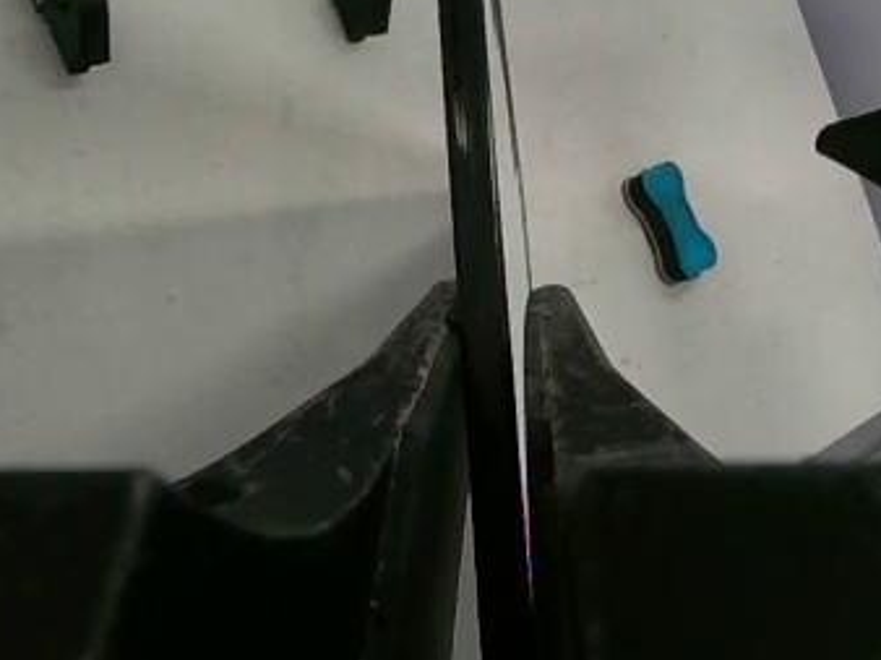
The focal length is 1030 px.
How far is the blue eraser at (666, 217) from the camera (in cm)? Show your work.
Actual span ≈ 7.1 cm
Opposite edges: (645, 170), (694, 276)
Apparent span = √((694 - 645)² + (276 - 170)²) = 117 px
Depth = focal length × actual span / apparent span = 1030 × 7.1 / 117 = 62.5 cm
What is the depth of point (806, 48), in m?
0.832
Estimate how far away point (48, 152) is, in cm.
40.3
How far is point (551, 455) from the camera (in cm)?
8.5
